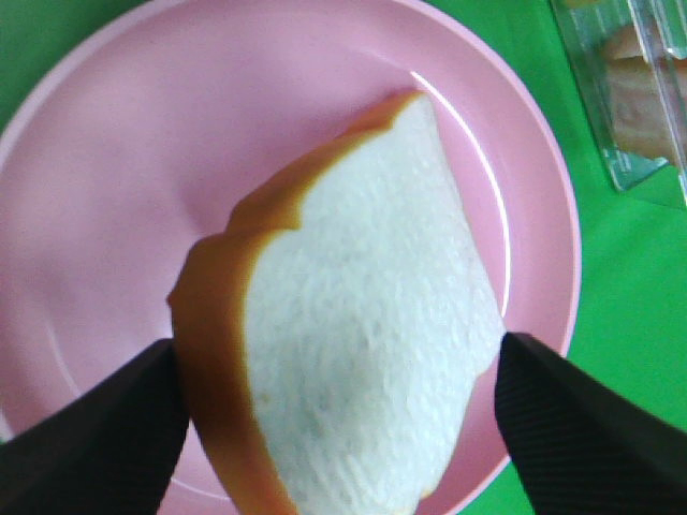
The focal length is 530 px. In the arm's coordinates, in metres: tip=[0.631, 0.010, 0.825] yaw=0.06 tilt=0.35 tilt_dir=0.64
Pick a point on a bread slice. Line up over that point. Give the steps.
Bread slice: pixel (320, 437)
Going straight down, the gripper lands at: (271, 280)
Offset right in the image ≈ -0.008 m (measured parallel to the ground, though from here the point appears right of the landing spot)
Offset up in the image ≈ -0.007 m
Image right, in the arm's axes = (cos(yaw), sin(yaw)) = (cos(0.06), sin(0.06)) = (0.998, 0.060)
Image up, in the arm's axes = (-sin(yaw), cos(yaw)) = (-0.060, 0.998)
Move = offset right × image right + offset up × image up = -0.008 × (0.998, 0.060) + (-0.007) × (-0.060, 0.998) = (-0.008, -0.007) m
Goal = tip + move = (0.631, 0.010) + (-0.008, -0.007) = (0.623, 0.003) m
Distance to move = √((-0.008)² + (-0.007)²) = 0.011 m
Lined up already (within 0.02 m)? 0.011 < 0.02, so yes
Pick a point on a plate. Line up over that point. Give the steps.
Plate: pixel (132, 150)
Going straight down, the gripper lands at: (271, 280)
Offset right in the image ≈ -0.046 m
Offset up in the image ≈ 0.048 m
Image right, in the arm's axes = (cos(yaw), sin(yaw)) = (cos(0.06), sin(0.06)) = (0.998, 0.060)
Image up, in the arm's axes = (-sin(yaw), cos(yaw)) = (-0.060, 0.998)
Move = offset right × image right + offset up × image up = -0.046 × (0.998, 0.060) + 0.048 × (-0.060, 0.998) = (-0.049, 0.045) m
Goal = tip + move = (0.631, 0.010) + (-0.049, 0.045) = (0.582, 0.055) m
Distance to move = √((-0.049)² + 0.045²) = 0.067 m
Lined up already (within 0.02 m)? 0.067 ≥ 0.02, so no
